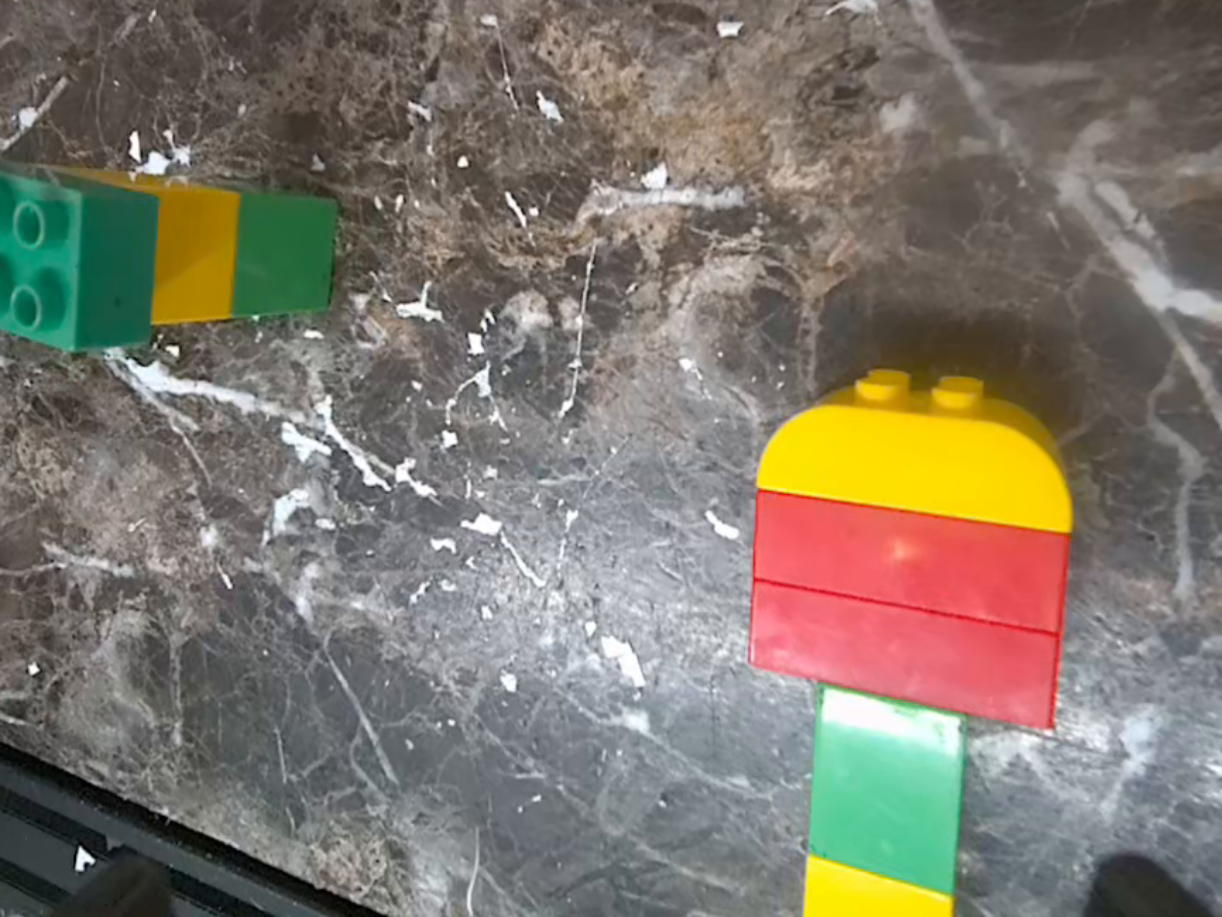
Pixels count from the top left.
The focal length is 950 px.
Estimate the green brick @ (x=881, y=748)'s real width, not how big it looks in the image. Reply in plain English.
About 3.1 centimetres across.
What is the depth value of the green brick @ (x=881, y=748)? Reply in plain English.
It's about 20.5 centimetres away.
